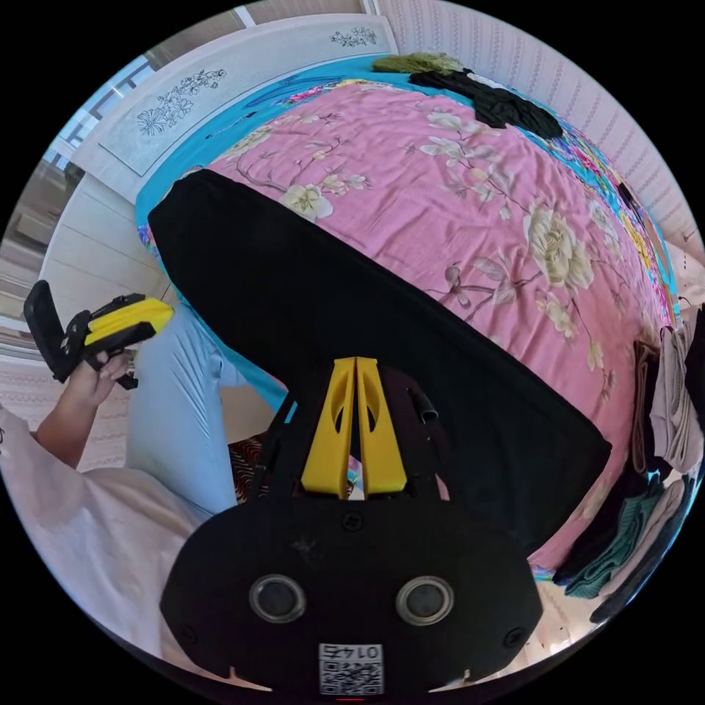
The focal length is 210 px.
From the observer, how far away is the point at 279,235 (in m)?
0.26

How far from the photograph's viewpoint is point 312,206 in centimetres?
26.2

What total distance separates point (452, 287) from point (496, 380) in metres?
0.13

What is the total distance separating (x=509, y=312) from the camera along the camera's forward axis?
225mm

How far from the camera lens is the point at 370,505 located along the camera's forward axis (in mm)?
48

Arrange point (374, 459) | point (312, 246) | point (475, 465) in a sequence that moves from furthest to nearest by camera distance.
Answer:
1. point (312, 246)
2. point (475, 465)
3. point (374, 459)

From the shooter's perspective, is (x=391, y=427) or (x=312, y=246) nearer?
(x=391, y=427)

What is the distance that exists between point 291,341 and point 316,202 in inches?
8.77

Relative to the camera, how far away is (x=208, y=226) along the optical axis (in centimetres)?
27.8

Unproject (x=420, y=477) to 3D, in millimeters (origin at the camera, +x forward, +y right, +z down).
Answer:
(59, 22, 38)

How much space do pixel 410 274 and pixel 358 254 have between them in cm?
7.3

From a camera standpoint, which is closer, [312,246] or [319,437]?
[319,437]

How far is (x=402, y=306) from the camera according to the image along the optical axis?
0.774ft

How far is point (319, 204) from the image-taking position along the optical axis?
0.858 feet

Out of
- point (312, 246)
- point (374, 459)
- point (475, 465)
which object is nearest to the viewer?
point (374, 459)

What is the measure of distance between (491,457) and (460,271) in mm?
243

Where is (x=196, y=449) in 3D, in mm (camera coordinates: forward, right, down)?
(274, -272, 152)

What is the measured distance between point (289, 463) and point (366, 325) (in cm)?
19.4

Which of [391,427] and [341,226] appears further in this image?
[341,226]

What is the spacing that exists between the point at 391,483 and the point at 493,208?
1.335ft

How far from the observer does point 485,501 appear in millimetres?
204

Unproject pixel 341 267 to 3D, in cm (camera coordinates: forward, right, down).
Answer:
(24.7, -1.6, -11.8)

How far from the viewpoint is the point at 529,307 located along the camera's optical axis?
21.6cm
